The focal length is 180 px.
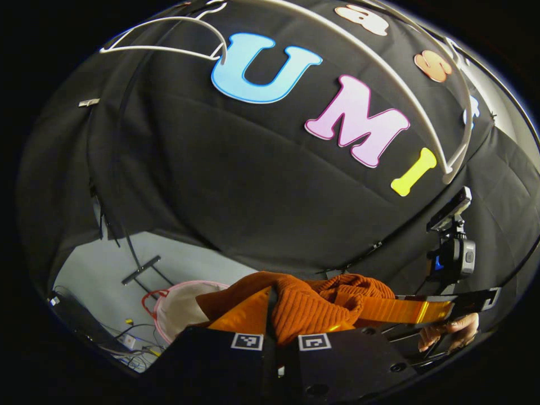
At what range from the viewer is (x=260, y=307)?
9.1 centimetres

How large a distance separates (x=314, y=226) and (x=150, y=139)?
2.966 feet

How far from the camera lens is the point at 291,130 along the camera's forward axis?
0.55m

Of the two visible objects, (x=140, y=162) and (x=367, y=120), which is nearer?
(x=367, y=120)

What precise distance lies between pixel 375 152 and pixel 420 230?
2.088 ft

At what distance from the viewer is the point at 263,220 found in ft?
2.89

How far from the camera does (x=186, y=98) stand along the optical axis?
1.587ft

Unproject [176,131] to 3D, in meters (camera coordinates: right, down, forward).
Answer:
(-0.367, -0.310, 0.582)

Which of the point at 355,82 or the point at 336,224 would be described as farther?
the point at 336,224

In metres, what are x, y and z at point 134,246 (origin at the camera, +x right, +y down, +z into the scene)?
(-0.888, 0.311, 0.890)

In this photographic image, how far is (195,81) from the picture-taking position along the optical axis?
0.44m

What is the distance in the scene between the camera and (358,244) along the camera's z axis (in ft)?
3.08

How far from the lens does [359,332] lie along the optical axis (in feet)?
0.19

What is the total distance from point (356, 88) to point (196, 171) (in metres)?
0.71

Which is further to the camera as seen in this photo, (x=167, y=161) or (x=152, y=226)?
(x=152, y=226)

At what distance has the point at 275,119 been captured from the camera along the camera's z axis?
0.53m

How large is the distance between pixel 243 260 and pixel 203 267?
0.936ft
